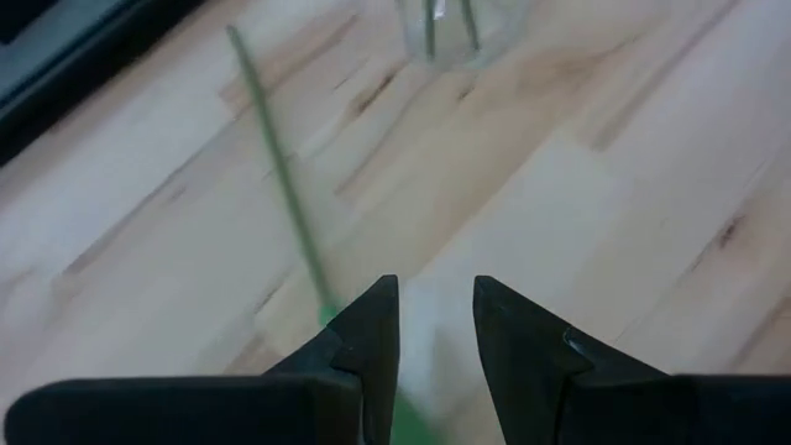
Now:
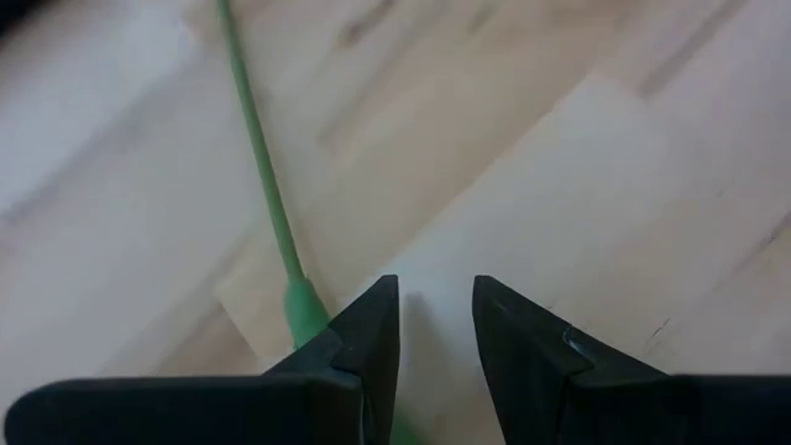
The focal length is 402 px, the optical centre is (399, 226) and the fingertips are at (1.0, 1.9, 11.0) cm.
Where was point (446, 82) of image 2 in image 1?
[441, 142]
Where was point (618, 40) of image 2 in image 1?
[576, 105]
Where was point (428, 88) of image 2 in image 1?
[426, 147]
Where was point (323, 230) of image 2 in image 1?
[346, 263]
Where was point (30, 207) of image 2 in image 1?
[94, 255]
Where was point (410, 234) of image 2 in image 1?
[420, 263]
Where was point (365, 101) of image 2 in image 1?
[375, 159]
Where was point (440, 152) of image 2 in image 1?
[439, 198]
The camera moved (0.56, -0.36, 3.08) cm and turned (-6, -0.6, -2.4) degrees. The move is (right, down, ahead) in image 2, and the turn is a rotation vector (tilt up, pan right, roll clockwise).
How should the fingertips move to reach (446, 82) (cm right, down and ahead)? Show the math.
In image 1: (441, 142)
Lens distortion: small
Without the rotation = (441, 142) rotated by (6, 0.6, 2.4) degrees = (451, 99)
Shift in y = 99 - 82 = 17 px
Pixels from centre = 99 - 226 = -127 px
Depth = (focal length × move down - pixels from centre × move ahead) / shift = (402 × (-0.36) - (-127) × 3.08) / 17 = (-144.72 - (-391.16)) / 17 = 246.44 / 17 = 14.5 cm
Right of the camera = (x - centre x) × depth / focal length = (446 - 399) × 14.5 / 402 = 1.7 cm
Down from the camera = (y - centre y) × depth / focal length = (82 - 226) × 14.5 / 402 = -5.2 cm
Offset = (right, down, depth) - fingertips = (1.7, -5.2, 14.5) - (1.0, 1.9, 11.0) = (0.7, -7.1, 3.5) cm
If I closed now, would that point be between the fingertips? no
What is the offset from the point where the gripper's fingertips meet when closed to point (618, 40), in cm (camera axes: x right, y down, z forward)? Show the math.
In image 1: (576, 105)
Lens distortion: small
Without the rotation = (576, 105) rotated by (6, 0.6, 2.4) degrees = (594, 65)
Shift in y = 65 - 40 = 25 px
Pixels from centre = 65 - 226 = -161 px
Depth = (focal length × move down - pixels from centre × move ahead) / shift = (402 × (-0.36) - (-161) × 3.08) / 25 = (-144.72 - (-495.88)) / 25 = 351.16 / 25 = 14.0 cm
Right of the camera = (x - centre x) × depth / focal length = (618 - 399) × 14.0 / 402 = 7.6 cm
Down from the camera = (y - centre y) × depth / focal length = (40 - 226) × 14.0 / 402 = -6.5 cm
Offset = (right, down, depth) - fingertips = (7.6, -6.5, 14.0) - (1.0, 1.9, 11.0) = (6.6, -8.4, 3.0) cm
If I closed now, would that point be between the fingertips? no
